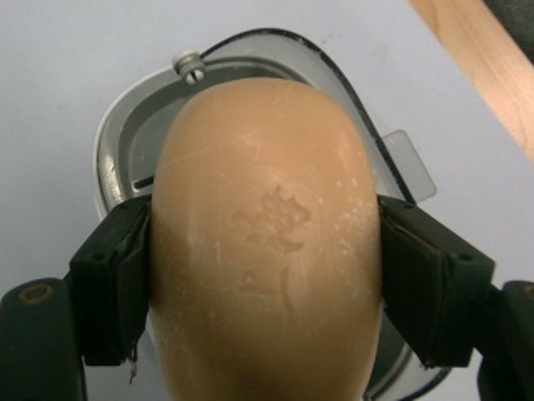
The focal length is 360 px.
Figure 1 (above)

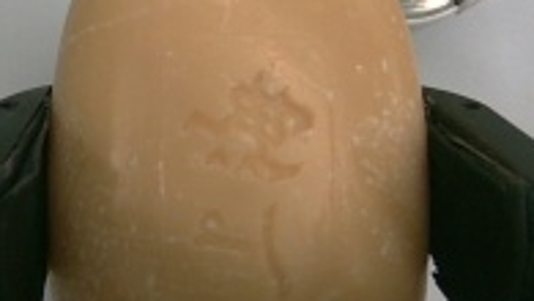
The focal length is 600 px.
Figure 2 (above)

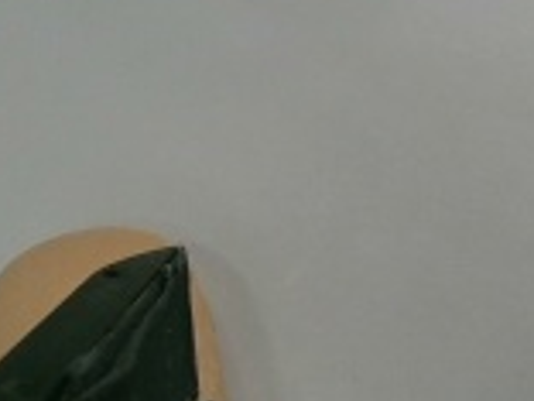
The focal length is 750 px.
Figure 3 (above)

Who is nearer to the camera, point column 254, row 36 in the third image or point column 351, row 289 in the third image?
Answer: point column 351, row 289 in the third image
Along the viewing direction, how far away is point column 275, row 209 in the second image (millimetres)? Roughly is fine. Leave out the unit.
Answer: 75
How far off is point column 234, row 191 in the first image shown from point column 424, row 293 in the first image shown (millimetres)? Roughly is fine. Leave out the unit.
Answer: 44
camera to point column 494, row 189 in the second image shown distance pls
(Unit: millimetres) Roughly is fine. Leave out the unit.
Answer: 79
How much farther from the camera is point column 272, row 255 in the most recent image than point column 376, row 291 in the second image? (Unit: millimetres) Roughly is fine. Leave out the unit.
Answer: 136
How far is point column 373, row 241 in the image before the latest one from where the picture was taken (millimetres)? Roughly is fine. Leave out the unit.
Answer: 80
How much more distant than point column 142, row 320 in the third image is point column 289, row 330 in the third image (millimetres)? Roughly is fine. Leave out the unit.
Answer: 120
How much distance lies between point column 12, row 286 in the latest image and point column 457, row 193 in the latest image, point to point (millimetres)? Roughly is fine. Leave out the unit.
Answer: 124
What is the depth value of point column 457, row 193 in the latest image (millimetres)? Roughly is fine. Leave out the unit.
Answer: 221
